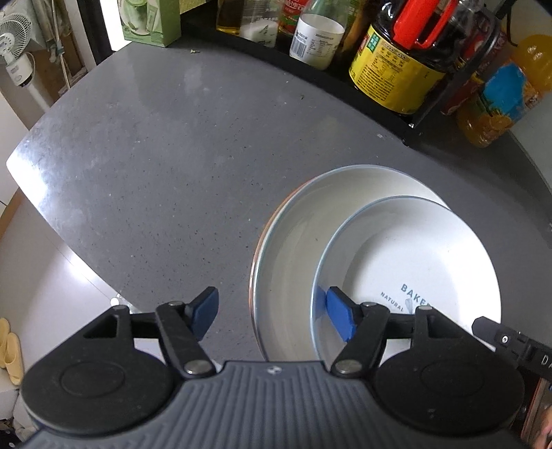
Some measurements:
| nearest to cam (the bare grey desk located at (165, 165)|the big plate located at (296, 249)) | The big plate |
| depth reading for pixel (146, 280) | 18 centimetres |
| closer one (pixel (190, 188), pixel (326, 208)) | Pixel (326, 208) |
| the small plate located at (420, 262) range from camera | 17 centimetres |
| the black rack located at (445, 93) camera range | 18 centimetres |
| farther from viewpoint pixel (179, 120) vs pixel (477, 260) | Pixel (179, 120) |
